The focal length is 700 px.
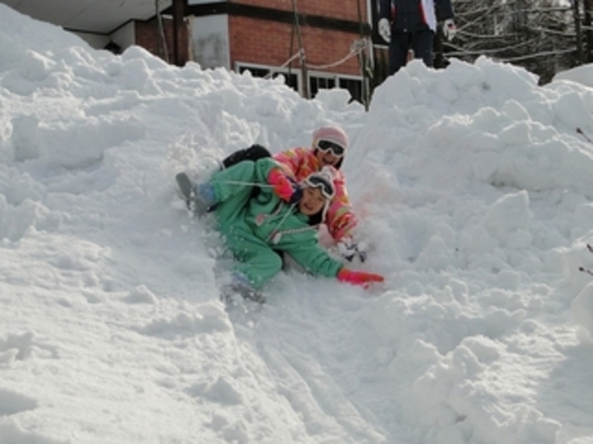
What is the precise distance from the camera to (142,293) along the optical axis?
11.3 feet

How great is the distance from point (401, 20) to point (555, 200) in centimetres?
342

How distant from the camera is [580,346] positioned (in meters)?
3.23

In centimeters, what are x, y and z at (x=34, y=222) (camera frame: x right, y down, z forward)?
(-147, 0, 393)

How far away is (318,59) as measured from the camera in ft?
45.0

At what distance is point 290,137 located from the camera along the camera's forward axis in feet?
20.1

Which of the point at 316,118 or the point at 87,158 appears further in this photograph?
the point at 316,118

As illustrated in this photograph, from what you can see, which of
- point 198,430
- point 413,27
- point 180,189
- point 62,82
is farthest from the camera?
point 413,27

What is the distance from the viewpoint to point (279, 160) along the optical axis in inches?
197

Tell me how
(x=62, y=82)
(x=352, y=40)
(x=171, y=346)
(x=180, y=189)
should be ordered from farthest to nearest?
(x=352, y=40)
(x=62, y=82)
(x=180, y=189)
(x=171, y=346)

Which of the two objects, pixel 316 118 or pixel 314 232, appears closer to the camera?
pixel 314 232

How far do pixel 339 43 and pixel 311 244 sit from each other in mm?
10223

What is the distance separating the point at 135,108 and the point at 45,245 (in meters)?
2.10

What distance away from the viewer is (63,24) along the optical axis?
1173 cm

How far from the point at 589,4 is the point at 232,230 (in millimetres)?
17276

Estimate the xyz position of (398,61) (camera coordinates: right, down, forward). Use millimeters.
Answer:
(1105, -1732, 7551)

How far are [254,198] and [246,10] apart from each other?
28.7ft

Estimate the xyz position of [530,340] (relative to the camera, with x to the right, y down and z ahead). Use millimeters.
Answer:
(1125, 570, 3365)

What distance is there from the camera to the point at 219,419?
266 centimetres

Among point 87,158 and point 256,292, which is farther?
point 87,158

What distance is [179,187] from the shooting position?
4.49 m

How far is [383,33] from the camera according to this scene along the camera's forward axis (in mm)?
7434

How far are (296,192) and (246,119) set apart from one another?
1.58 metres
